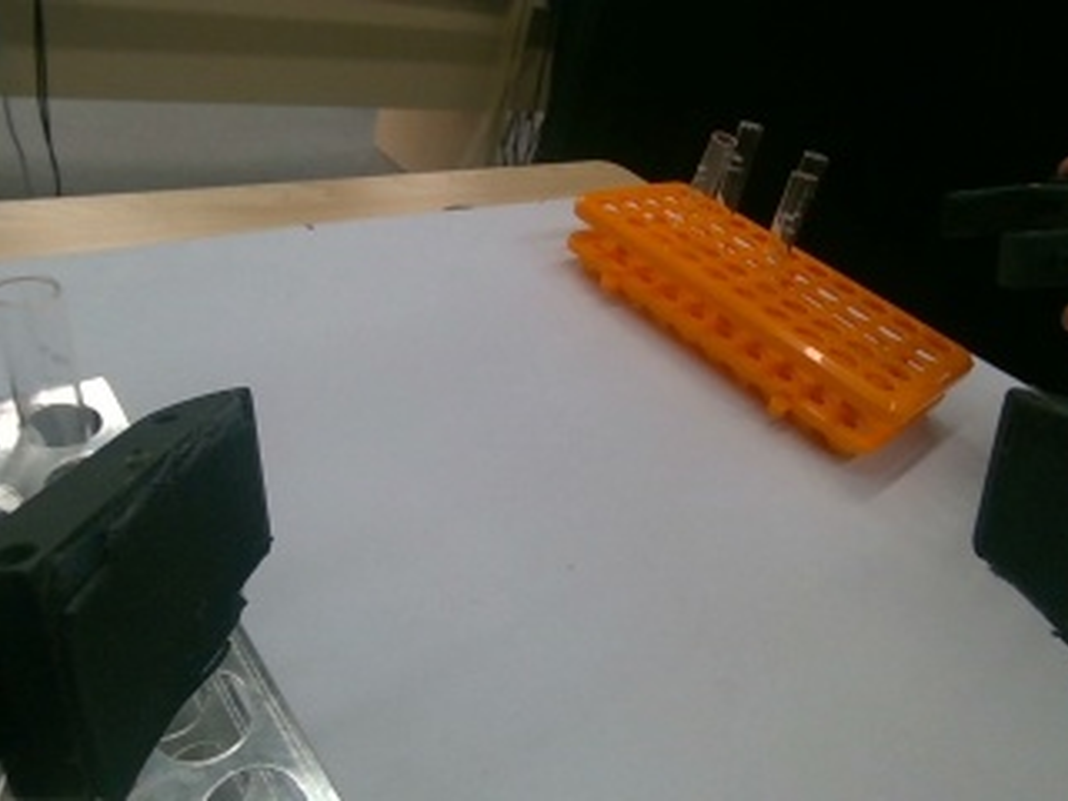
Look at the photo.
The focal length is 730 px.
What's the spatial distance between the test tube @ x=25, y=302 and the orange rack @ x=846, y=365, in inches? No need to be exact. They're about 14 in apart.
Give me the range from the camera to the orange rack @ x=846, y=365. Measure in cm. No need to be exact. Approximately 39 cm.
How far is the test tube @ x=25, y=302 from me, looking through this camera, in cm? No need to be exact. Somewhere near 16 cm.
